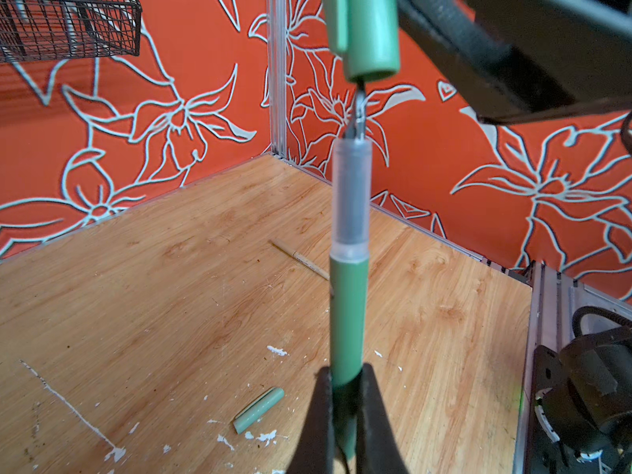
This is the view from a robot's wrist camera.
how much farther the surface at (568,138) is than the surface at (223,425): 9.5cm
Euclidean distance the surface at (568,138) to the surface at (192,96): 72.3cm
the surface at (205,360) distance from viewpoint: 35.8cm
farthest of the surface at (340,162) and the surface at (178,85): the surface at (178,85)
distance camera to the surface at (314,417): 7.1cm
